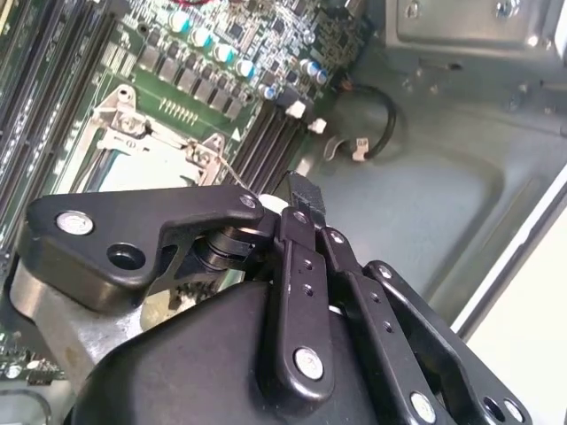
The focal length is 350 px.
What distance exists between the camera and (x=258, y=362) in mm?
68

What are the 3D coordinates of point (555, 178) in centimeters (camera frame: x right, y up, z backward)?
(10.1, 1.2, -12.8)

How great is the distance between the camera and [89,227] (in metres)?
0.071

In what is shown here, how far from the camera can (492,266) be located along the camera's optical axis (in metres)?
0.135

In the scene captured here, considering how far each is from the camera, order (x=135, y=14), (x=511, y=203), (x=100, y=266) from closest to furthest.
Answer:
(x=100, y=266)
(x=511, y=203)
(x=135, y=14)

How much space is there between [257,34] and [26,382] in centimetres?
25.4

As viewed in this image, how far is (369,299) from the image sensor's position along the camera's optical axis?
94mm

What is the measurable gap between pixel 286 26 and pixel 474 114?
115 mm

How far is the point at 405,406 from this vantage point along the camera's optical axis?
63 millimetres

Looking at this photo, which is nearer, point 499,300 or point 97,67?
point 499,300

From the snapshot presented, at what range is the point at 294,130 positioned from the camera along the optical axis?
0.234m

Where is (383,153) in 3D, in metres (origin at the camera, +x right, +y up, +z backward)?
(0.059, 0.034, -0.205)

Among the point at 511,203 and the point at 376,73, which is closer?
the point at 511,203

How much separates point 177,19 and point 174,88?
0.034 meters

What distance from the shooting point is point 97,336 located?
2.52 inches

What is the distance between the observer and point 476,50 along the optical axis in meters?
0.145

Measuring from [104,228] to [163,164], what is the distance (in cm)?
13.0

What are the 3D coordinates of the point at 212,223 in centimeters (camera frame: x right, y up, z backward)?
(-2.0, -0.3, -9.9)

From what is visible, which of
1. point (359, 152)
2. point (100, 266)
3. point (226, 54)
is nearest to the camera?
point (100, 266)

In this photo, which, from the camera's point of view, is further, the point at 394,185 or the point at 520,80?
the point at 394,185

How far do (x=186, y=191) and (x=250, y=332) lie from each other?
48 mm

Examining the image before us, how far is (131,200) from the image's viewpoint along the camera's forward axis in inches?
3.36

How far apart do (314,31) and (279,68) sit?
0.104 feet
